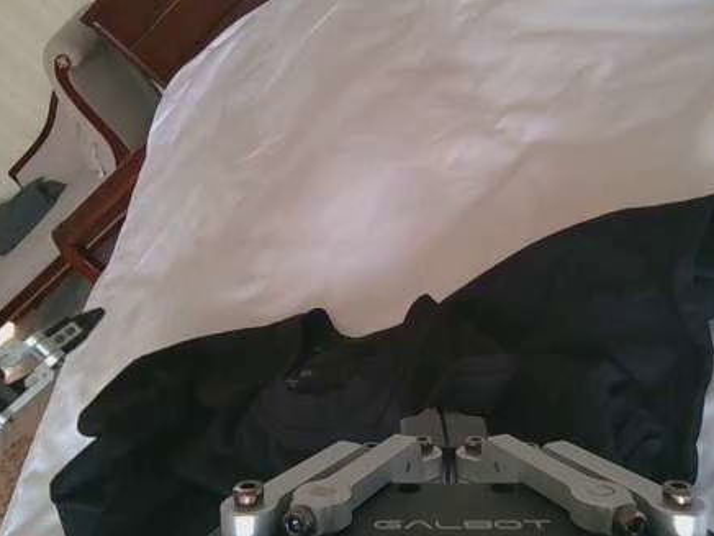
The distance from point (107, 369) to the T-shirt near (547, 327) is 56.7 cm.
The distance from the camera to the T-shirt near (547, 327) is 32.7 cm.
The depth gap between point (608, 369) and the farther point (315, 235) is 31.1 cm.
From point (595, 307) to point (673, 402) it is 6.2 cm.
